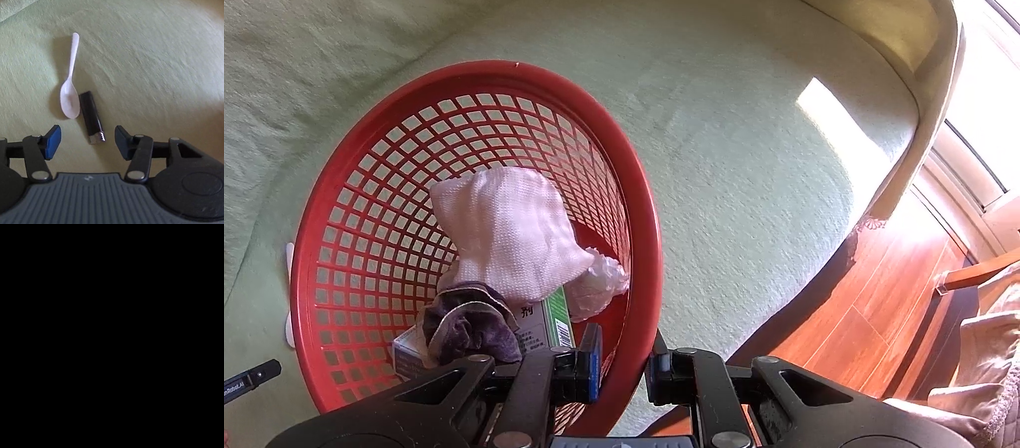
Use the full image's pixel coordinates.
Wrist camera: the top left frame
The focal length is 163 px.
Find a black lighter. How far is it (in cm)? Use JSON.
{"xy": [91, 117], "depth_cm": 23.4}
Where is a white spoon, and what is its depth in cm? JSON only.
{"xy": [70, 101], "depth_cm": 24.6}
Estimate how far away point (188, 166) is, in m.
0.061
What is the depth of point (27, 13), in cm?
30.9
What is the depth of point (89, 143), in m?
0.226
